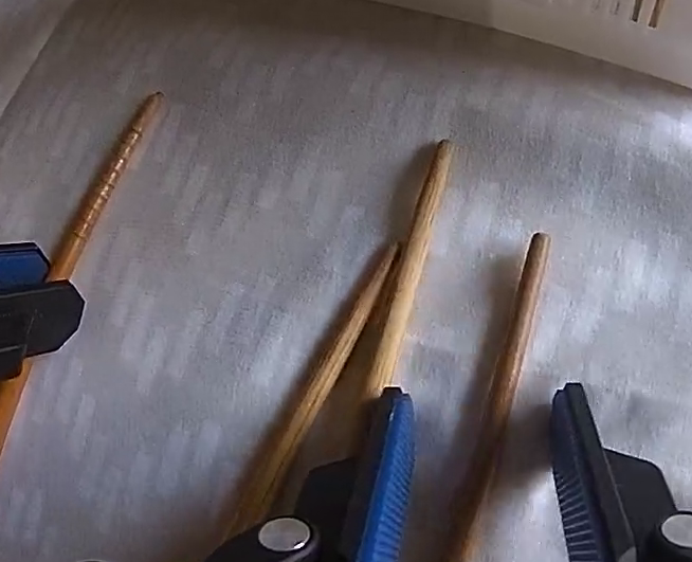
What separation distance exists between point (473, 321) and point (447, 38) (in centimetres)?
7.1

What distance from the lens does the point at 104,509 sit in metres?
0.139

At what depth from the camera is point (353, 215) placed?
0.145 metres

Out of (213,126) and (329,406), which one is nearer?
(329,406)

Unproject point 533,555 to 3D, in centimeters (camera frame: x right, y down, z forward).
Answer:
(3.5, 5.4, 11.7)

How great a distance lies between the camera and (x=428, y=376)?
0.131m

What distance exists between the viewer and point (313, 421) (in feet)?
0.438

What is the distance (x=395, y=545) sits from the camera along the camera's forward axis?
0.098 meters

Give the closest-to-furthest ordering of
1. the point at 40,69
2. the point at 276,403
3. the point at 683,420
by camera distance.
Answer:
the point at 683,420 → the point at 276,403 → the point at 40,69

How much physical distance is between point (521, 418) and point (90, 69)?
6.03 inches

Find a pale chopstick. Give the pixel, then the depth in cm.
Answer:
[516, 321], 12.8 cm

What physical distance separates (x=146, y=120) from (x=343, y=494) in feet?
0.382

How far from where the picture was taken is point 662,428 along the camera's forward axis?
0.117m

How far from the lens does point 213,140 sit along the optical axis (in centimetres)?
16.0

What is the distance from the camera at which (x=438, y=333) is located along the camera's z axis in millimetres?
134

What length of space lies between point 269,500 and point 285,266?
5.1cm

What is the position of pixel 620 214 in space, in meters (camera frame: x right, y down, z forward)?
(0.059, -0.014, 0.132)

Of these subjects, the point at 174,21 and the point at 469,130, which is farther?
the point at 174,21
